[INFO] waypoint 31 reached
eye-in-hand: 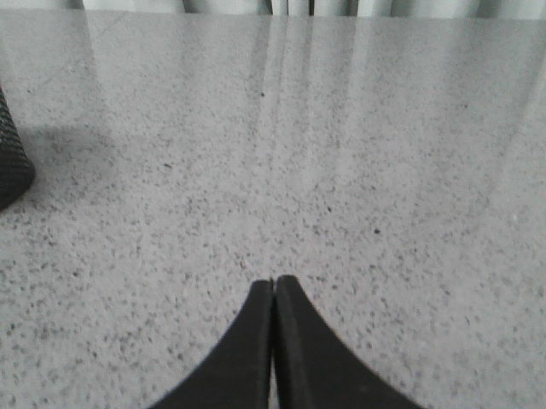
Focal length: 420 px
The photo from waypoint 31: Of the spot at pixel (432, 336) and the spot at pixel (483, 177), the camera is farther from the spot at pixel (483, 177).
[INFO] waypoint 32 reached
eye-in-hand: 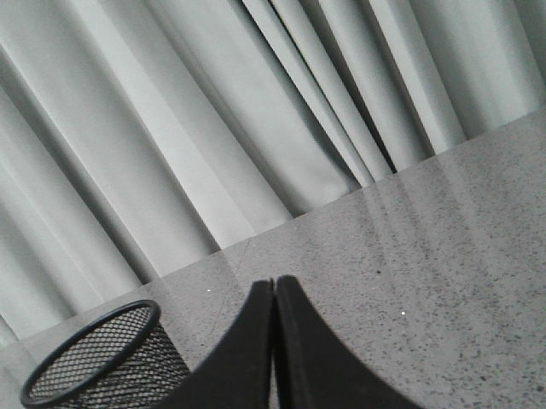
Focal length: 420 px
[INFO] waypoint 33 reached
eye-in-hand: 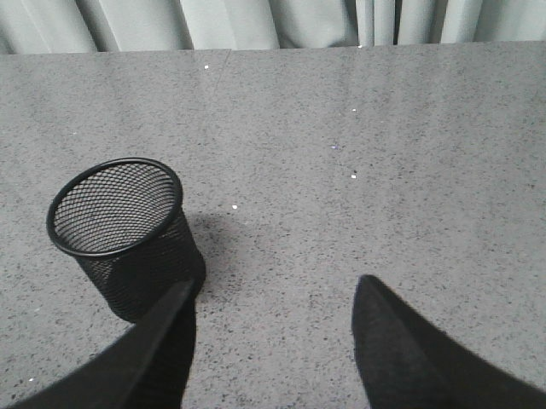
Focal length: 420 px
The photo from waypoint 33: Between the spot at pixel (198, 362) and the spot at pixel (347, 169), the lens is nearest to the spot at pixel (198, 362).
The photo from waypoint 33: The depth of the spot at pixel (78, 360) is 308 mm.
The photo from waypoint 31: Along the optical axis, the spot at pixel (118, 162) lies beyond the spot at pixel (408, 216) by 36 mm.
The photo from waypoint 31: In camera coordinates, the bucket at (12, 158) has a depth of 220 mm.
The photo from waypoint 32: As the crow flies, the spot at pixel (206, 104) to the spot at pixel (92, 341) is 404 mm.
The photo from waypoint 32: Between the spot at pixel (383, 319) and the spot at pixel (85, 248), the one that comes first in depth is the spot at pixel (383, 319).
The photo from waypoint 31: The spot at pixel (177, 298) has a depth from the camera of 171 mm.
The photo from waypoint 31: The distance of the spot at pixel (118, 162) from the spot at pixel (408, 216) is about 171 mm.
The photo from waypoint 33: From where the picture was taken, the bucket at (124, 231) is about 348 mm away.
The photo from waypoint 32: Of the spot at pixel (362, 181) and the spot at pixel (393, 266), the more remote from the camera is the spot at pixel (362, 181).
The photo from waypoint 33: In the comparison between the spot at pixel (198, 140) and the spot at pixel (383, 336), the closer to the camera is the spot at pixel (383, 336).
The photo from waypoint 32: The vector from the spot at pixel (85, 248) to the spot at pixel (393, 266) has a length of 522 mm.
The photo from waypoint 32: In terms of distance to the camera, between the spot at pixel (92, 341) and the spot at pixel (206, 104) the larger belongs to the spot at pixel (206, 104).
